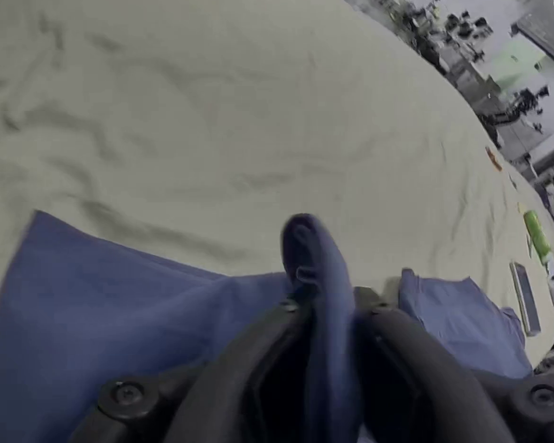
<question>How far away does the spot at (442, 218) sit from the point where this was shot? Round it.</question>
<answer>Approximately 0.31m.</answer>
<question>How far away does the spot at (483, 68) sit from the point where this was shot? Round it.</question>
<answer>Approximately 3.76m.</answer>
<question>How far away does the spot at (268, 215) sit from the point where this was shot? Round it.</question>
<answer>Approximately 0.19m.</answer>
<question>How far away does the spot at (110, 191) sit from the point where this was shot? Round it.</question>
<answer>Approximately 0.14m.</answer>
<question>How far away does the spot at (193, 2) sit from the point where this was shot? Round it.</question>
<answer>Approximately 0.25m.</answer>
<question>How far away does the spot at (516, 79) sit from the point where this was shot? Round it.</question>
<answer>Approximately 3.09m.</answer>
